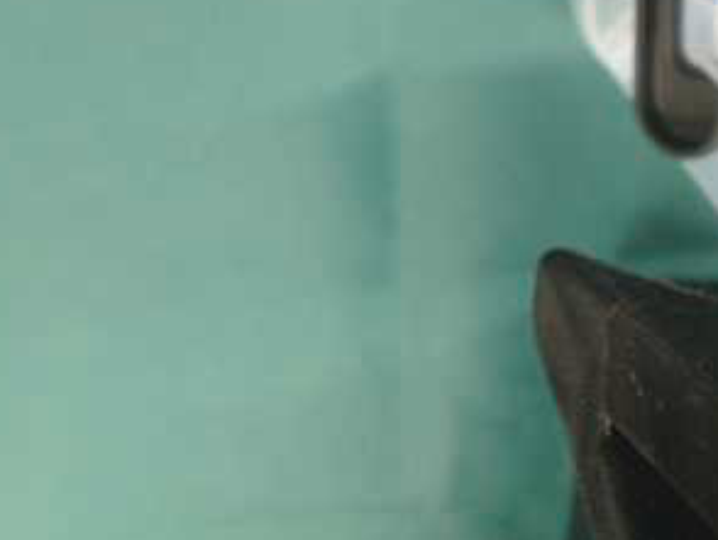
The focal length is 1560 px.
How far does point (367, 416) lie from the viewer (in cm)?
45.6

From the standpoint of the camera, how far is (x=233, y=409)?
44.8 centimetres

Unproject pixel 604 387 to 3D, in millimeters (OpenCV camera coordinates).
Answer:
(22, 11, 143)

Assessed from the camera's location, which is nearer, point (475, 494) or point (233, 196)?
point (233, 196)

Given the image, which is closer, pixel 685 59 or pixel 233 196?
pixel 685 59

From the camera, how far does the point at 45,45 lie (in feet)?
1.289

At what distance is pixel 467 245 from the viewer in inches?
17.18

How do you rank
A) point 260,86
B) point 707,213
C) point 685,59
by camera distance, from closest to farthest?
point 685,59, point 260,86, point 707,213

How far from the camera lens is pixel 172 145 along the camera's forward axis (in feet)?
1.344

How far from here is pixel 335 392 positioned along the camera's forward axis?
0.450 metres

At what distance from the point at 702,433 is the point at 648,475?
0.024 meters

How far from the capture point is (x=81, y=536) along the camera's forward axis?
0.460 metres

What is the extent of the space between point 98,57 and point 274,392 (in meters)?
0.112

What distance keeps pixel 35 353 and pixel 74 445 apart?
0.032m

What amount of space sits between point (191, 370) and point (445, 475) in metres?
0.085

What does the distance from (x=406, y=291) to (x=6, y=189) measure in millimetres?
115

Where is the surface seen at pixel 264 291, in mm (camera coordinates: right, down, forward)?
(-26, 6, 433)

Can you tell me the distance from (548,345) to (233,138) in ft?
0.848

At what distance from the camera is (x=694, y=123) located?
31.7 cm

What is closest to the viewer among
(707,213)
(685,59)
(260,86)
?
(685,59)

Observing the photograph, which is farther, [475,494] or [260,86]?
[475,494]

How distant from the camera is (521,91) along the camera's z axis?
1.376 feet

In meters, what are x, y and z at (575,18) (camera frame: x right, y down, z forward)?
(0.056, -0.066, 0.413)
